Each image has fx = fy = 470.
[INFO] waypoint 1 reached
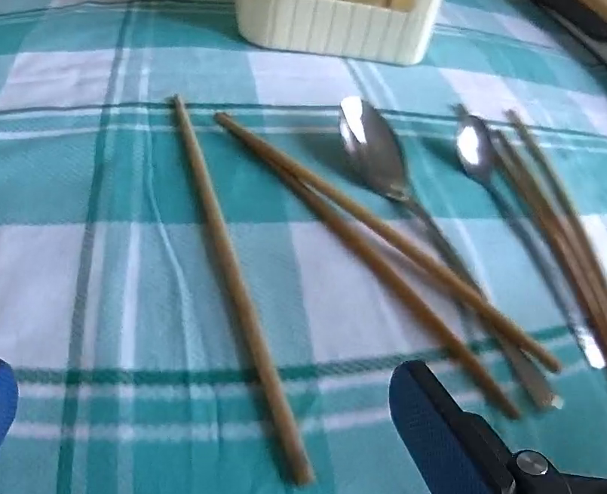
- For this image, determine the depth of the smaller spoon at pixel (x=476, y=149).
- 0.287 metres
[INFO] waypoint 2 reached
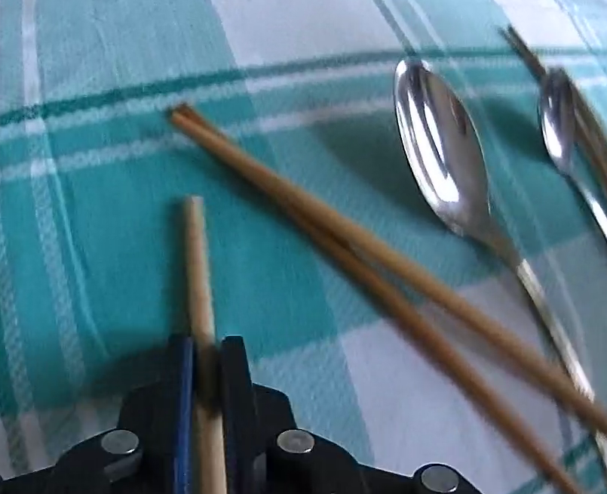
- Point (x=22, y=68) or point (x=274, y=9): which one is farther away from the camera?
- point (x=274, y=9)
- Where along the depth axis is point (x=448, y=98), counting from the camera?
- 0.155 metres
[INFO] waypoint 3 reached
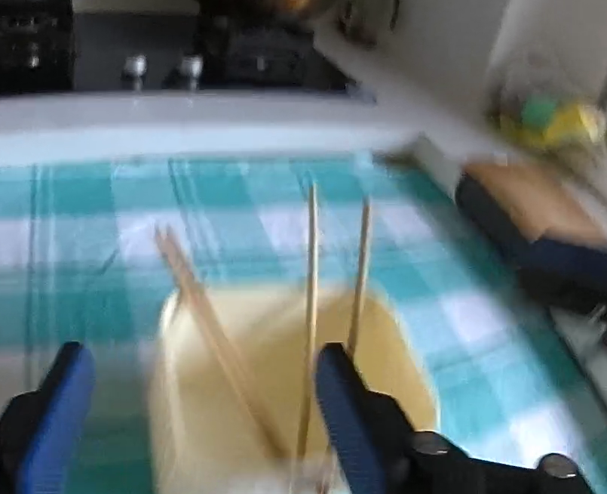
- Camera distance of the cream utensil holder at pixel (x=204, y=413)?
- 0.346 metres
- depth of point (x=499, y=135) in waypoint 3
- 0.888 metres
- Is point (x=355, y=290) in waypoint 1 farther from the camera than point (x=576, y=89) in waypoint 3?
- no
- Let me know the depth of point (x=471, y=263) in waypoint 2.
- 0.160 metres
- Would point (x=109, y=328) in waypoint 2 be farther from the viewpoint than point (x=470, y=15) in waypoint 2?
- no
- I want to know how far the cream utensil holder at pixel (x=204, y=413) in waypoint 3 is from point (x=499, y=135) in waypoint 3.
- 0.810 metres
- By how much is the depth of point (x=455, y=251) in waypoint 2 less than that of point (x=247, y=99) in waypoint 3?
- 0.519 metres
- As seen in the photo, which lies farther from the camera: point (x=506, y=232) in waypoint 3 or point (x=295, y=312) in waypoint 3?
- point (x=506, y=232) in waypoint 3
